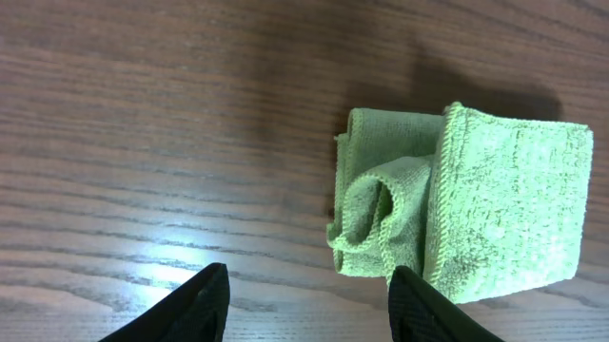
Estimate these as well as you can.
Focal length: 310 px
How much distance separates the camera from the cloth at pixel (x=477, y=214)?
A: 26.7 cm
B: 45.4 cm
C: 77.3 cm
D: 15.7 cm
=> D
How much distance separates the camera from the spot at pixel (x=19, y=41)?
A: 137.9 cm
B: 65.8 cm
C: 31.4 cm
D: 15.0 cm
=> D
How much distance separates the camera from the spot at pixel (x=483, y=49)?
A: 19.4 cm
B: 36.0 cm
C: 66.7 cm
D: 123.7 cm
=> A
How much distance separates the camera from the spot at pixel (x=121, y=49)?
A: 9.6 cm
B: 3.5 cm
C: 5.8 cm
D: 15.8 cm
=> D
How much distance separates the camera from the spot at pixel (x=574, y=283)?
A: 11.4 cm
B: 23.6 cm
=> B
